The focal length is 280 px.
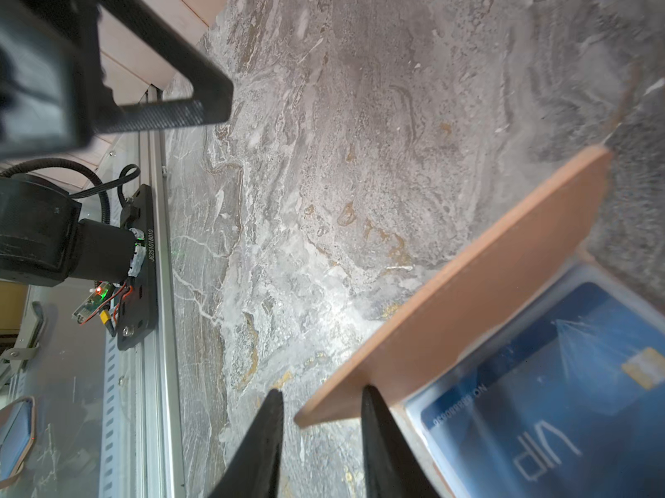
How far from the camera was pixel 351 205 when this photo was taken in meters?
0.188

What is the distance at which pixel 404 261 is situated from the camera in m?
0.160

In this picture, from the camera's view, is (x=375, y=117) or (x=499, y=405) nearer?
(x=499, y=405)

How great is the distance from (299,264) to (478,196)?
11.9 cm

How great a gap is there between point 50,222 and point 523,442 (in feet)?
1.206

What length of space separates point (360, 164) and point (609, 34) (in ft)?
0.420

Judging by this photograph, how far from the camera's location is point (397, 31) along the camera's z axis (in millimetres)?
199

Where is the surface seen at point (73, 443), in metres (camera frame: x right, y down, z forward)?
(-0.319, 0.225, 0.330)

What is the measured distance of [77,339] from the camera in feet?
1.289

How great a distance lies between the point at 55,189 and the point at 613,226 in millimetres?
404

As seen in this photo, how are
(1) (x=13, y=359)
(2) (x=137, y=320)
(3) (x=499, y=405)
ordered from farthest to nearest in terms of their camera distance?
(1) (x=13, y=359) > (2) (x=137, y=320) > (3) (x=499, y=405)

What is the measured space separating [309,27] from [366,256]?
220 mm

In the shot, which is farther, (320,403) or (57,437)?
(57,437)

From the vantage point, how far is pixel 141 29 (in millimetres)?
93

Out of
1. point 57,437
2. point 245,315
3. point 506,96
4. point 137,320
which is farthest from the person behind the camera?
point 57,437

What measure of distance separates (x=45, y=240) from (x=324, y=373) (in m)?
0.274

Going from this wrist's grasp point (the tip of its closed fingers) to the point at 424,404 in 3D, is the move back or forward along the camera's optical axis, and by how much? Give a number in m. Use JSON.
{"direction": "forward", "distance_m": 0.032}

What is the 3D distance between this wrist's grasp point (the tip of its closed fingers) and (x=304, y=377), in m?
0.089

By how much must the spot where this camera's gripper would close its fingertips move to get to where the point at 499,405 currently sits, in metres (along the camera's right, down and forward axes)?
(0.070, 0.008, 0.017)

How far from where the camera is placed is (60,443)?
0.348 metres

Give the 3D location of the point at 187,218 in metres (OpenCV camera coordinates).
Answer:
(-0.163, -0.032, 0.304)

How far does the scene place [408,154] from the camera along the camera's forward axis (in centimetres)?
17.3

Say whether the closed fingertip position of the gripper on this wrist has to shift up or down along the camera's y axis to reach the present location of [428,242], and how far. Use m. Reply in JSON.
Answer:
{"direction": "up", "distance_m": 0.052}

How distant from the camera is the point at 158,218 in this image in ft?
1.077

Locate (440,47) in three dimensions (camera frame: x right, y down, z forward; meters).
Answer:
(0.068, -0.120, 0.177)

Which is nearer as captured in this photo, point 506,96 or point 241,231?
point 506,96

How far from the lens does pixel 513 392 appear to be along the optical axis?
11.1 cm
